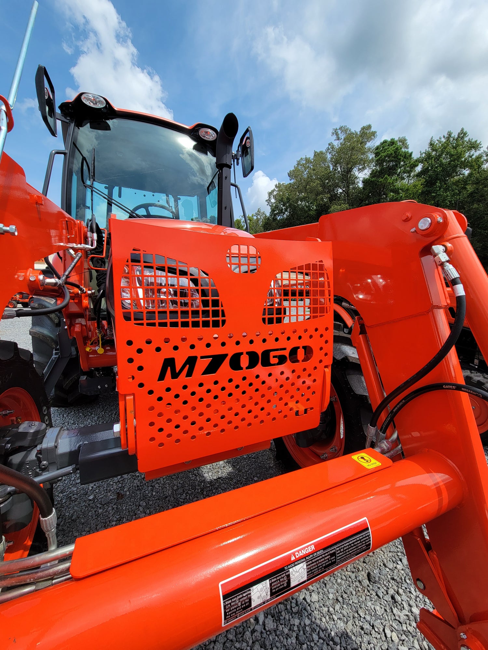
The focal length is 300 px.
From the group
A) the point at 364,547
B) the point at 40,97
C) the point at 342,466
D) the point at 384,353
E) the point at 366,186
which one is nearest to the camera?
the point at 364,547

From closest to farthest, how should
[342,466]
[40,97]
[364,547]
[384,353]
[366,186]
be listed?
1. [364,547]
2. [342,466]
3. [384,353]
4. [40,97]
5. [366,186]

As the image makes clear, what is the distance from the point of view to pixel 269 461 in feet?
9.09

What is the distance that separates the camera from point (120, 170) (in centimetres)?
295

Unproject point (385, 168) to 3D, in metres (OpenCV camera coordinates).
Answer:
(12.69, -14.04, 26.95)

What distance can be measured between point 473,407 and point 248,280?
3.17 meters

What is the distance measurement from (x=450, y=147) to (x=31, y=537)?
32295 millimetres

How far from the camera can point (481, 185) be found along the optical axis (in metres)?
20.8

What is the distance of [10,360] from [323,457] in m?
2.07

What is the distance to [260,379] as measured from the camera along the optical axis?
1.35 meters

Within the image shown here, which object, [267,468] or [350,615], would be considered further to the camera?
[267,468]

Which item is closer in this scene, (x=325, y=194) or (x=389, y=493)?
(x=389, y=493)

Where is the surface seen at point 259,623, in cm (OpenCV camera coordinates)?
(8, 155, 155)

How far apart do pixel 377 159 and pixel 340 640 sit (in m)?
32.9

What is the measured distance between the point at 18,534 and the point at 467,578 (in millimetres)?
2109

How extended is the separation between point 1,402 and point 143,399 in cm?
106

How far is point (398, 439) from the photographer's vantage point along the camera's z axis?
154 centimetres

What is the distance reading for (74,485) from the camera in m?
2.57

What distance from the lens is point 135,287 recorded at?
1067 mm

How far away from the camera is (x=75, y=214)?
9.34ft

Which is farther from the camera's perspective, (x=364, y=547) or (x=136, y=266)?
(x=136, y=266)

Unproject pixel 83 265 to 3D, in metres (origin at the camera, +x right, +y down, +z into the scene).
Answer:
(-1.26, -0.47, 2.36)

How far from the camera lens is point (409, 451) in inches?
57.7
